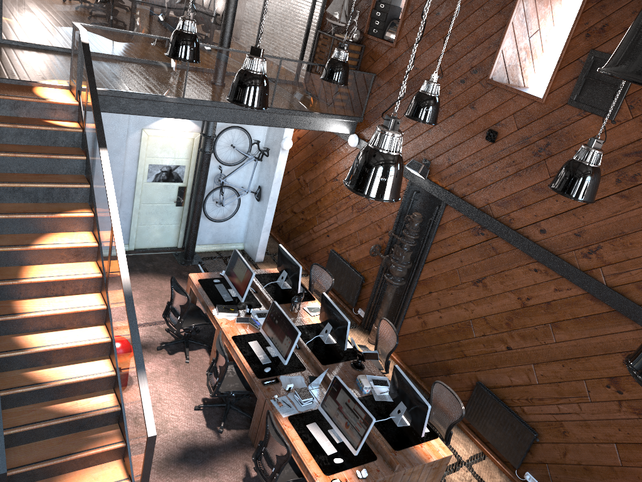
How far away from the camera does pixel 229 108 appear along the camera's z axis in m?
8.10

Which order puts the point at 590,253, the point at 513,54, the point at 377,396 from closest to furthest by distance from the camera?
the point at 590,253
the point at 377,396
the point at 513,54

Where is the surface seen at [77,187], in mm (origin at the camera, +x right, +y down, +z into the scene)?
(-2656, -578, 6064)

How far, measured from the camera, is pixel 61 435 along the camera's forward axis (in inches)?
208

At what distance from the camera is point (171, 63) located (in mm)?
7245

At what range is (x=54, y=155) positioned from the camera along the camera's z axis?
600 centimetres

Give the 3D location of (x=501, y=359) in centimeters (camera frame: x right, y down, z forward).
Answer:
(237, 155, 730)

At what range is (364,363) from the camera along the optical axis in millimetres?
7398

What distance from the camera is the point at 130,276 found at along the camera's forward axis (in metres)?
9.19

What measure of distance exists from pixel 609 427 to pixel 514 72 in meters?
4.54

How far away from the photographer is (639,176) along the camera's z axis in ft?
19.0

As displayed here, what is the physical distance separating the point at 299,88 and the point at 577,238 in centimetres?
450

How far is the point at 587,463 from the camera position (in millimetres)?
6397

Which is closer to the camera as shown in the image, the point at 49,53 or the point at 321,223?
the point at 49,53

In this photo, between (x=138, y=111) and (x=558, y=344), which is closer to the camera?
(x=558, y=344)

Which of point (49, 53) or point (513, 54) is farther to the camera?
point (49, 53)

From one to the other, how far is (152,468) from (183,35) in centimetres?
501

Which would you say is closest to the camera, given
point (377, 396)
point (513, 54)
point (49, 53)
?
point (377, 396)

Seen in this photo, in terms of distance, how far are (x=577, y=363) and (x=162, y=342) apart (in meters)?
5.43

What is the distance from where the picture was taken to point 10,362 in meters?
5.20

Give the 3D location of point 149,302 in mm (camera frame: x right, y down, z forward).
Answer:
(-2681, 956, 8694)

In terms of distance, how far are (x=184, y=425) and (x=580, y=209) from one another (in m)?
5.26

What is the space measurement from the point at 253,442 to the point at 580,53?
585 centimetres
